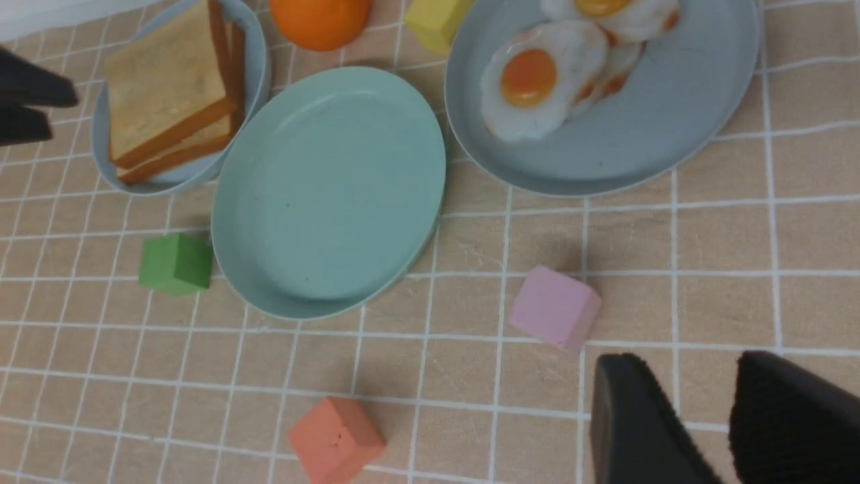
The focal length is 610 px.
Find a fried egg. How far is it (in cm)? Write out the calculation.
Pixel: (541, 71)
Opposite edges: (487, 127), (594, 24)
Apparent span = √((594 − 487)² + (127 − 24)²) = 149 px
True span ≈ 8.8 cm
Distance = focal length × true span / apparent span = 610 × 8.8 / 149 = 36.0 cm
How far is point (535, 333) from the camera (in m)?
0.318
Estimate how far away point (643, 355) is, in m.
0.325
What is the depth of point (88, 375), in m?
0.480
